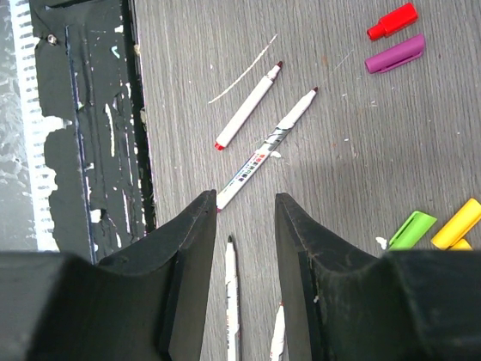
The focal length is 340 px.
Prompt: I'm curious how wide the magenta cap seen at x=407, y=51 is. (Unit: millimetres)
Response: 15 millimetres

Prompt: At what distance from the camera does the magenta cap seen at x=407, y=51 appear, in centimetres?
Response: 24 centimetres

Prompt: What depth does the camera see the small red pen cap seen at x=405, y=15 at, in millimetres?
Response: 238 millimetres

